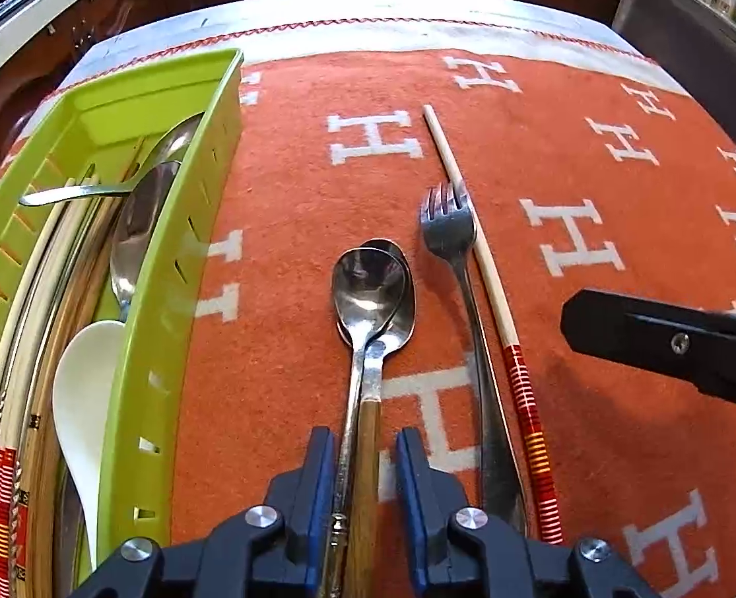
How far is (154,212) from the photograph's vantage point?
0.141 m

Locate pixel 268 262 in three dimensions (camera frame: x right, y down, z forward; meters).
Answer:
(-0.040, -0.015, 0.161)

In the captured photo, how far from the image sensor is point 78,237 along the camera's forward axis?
16.0 centimetres

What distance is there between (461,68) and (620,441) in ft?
0.828

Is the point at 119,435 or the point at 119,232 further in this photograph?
the point at 119,232

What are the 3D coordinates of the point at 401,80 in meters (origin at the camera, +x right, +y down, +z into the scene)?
(0.022, -0.143, 0.238)

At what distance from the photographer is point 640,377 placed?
13.9cm

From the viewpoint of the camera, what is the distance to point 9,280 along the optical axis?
0.139 metres

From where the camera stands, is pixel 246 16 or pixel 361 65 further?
pixel 246 16

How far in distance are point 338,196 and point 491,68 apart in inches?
7.09

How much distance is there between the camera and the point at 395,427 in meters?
0.129

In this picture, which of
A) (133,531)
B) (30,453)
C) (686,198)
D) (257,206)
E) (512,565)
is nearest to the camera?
(512,565)

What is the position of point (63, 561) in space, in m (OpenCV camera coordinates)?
(-0.108, 0.089, 0.090)

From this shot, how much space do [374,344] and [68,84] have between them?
0.401 meters

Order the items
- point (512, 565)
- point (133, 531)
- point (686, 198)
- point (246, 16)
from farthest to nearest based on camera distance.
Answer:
1. point (246, 16)
2. point (686, 198)
3. point (133, 531)
4. point (512, 565)

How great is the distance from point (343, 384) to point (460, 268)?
0.058m

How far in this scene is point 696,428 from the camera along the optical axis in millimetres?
127

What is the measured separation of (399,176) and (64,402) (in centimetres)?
16.9

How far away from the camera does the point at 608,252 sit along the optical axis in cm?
17.1

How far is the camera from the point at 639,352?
90 millimetres

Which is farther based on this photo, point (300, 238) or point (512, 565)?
point (300, 238)

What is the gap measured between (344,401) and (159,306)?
0.067 meters

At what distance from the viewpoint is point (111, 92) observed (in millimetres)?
181
